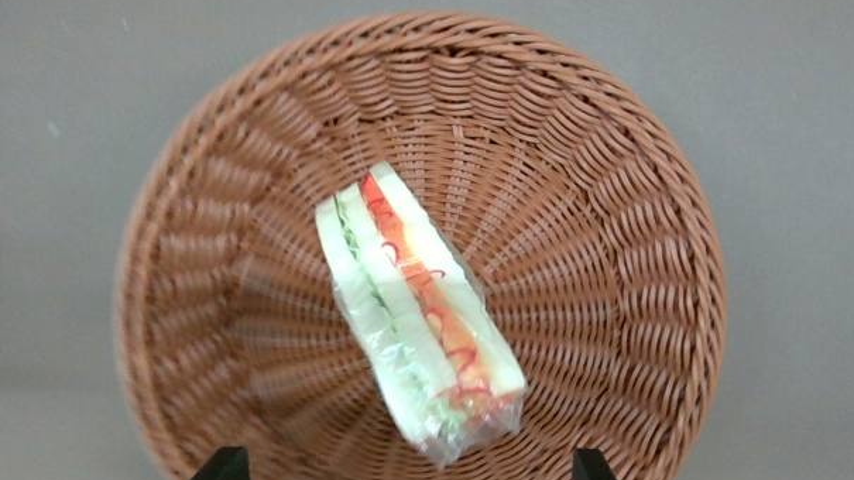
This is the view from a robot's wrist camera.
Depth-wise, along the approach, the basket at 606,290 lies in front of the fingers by 0.147 m.
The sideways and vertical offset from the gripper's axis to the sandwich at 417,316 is 0.002 m left and 0.030 m up.
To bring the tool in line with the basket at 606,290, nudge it right.
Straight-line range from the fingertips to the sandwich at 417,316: 0.061 m.
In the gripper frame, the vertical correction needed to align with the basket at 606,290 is 0.023 m up.
